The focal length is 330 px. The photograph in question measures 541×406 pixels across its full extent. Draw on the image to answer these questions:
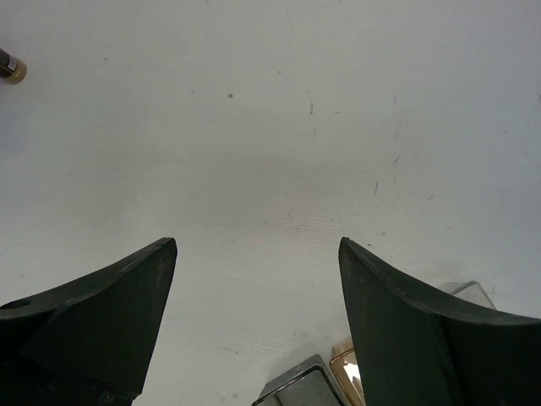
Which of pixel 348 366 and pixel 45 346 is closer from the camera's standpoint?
pixel 45 346

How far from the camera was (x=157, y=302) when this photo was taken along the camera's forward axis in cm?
12.7

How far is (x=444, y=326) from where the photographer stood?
0.061 meters

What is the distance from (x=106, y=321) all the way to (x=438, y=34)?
49.9 centimetres

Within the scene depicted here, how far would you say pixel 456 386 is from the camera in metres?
0.061

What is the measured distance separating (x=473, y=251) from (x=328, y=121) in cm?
23.2

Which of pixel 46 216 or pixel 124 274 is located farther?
pixel 46 216

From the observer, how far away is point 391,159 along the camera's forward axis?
16.01 inches

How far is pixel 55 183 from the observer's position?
1.529 ft

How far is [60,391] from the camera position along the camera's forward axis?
72mm

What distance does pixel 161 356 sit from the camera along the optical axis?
0.404 m

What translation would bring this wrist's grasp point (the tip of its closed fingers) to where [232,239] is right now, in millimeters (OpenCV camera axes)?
(-42, 23, 267)

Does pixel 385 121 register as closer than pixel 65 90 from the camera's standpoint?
Yes

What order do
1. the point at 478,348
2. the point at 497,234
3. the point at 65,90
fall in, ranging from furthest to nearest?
the point at 65,90
the point at 497,234
the point at 478,348

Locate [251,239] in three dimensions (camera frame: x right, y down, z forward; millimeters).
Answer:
(-24, 39, 413)

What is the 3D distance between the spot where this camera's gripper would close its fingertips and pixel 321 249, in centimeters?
26.1

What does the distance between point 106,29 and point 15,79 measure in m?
0.159

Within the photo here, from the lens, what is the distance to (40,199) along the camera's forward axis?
0.465 meters

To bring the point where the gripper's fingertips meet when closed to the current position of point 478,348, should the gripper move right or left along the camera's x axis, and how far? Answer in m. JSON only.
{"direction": "right", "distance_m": 0.039}

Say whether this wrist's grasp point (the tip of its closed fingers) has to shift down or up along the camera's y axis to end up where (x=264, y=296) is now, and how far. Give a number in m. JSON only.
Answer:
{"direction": "down", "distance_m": 0.090}

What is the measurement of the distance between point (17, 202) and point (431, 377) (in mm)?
567

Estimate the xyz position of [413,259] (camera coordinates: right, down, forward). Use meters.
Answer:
(0.166, 0.059, 0.383)

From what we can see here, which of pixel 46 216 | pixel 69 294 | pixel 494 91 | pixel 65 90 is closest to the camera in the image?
pixel 69 294

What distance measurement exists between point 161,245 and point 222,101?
14.09 inches

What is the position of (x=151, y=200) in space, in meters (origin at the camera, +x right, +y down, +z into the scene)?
(-0.159, -0.011, 0.441)

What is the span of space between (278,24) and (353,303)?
1.464ft

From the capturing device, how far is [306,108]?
43.4 cm
